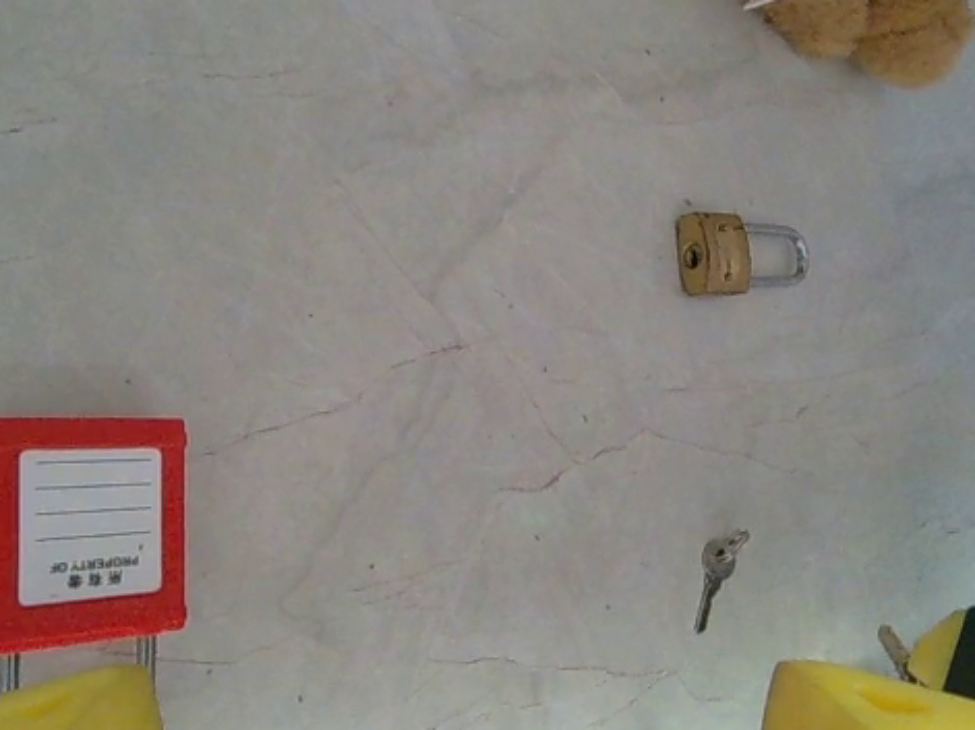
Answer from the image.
Given the fingertips' 40 cm straight-line range, does the small key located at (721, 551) lie out of range? Answer yes or no.
Answer: no
Would a leftward move of the gripper carry it away from the small brass padlock? Answer yes or no.
Answer: yes
Moving 29 cm along the pointing direction, do the gripper's fingertips overshoot the small brass padlock? Answer yes or no.
Answer: yes
